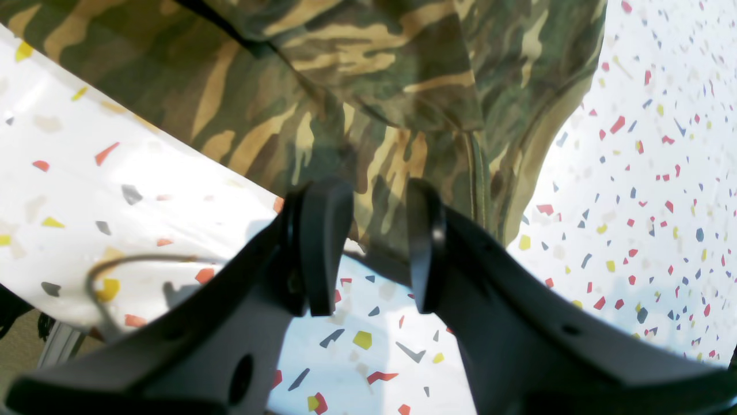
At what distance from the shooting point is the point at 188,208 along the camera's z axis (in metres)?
0.17

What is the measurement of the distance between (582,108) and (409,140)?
0.16 meters

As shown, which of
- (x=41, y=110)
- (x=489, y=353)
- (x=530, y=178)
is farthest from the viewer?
(x=530, y=178)

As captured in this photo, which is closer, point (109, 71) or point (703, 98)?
point (109, 71)

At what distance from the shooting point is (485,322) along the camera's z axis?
70mm

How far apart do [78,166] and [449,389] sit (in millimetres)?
258

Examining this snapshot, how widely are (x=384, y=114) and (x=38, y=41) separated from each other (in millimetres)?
176

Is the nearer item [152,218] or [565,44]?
[152,218]

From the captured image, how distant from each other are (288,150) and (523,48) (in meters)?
0.18

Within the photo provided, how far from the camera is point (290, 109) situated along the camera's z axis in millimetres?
182

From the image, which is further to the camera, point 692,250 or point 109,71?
point 692,250

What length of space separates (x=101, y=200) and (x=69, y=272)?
0.126ft

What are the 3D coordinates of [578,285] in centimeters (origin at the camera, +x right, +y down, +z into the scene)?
(17.0, 6.2, 25.5)

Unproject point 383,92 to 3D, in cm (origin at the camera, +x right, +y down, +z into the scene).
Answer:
(0.9, -7.2, 19.8)

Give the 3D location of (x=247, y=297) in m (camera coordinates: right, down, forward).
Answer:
(-0.025, 0.019, 0.066)

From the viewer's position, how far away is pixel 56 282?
0.503 feet

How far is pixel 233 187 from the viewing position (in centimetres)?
17.8

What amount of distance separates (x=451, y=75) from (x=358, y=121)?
65 mm

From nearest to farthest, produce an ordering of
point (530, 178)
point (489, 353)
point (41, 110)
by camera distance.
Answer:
point (489, 353)
point (41, 110)
point (530, 178)

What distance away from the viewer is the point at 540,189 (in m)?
0.24

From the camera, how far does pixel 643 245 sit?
277mm

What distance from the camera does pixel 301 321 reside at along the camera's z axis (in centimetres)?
19.1

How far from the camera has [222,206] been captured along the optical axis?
0.577ft
